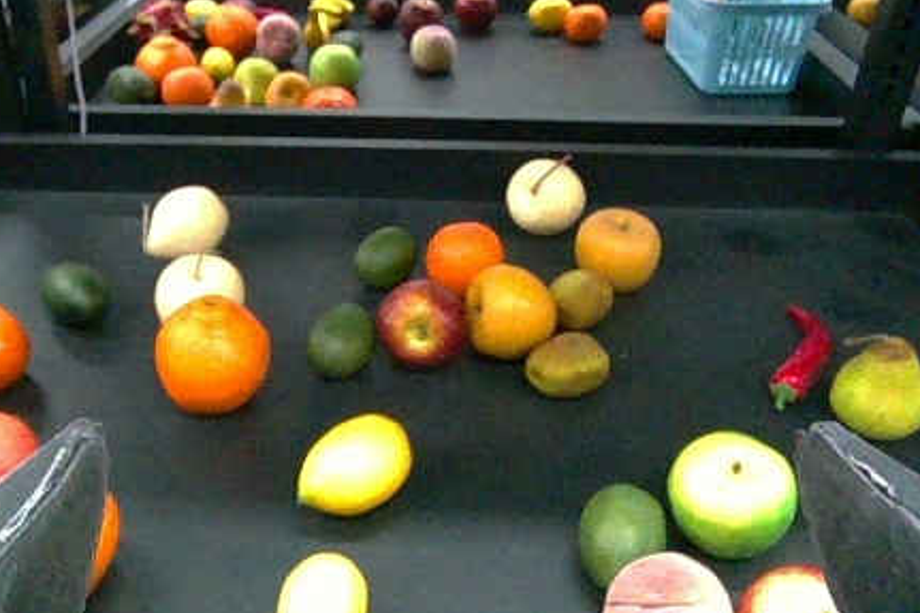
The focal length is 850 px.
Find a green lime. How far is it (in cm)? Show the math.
Position in the image: (622, 535)
Opposite edges: (580, 555), (657, 502)
Apparent span = sqrt((657 - 580)^2 + (555 - 502)^2) = 93 px
Actual span: about 6.5 cm
Depth = focal length * actual span / apparent span = 850 * 6.5 / 93 = 59.4 cm
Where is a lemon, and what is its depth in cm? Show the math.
Position in the image: (353, 464)
Opposite edges: (297, 496), (408, 440)
Apparent span = sqrt((408 - 297)^2 + (496 - 440)^2) = 124 px
Actual span: about 9.1 cm
Depth = focal length * actual span / apparent span = 850 * 9.1 / 124 = 62.4 cm
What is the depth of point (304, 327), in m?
0.822
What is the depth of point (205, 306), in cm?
70.0
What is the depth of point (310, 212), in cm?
101.9
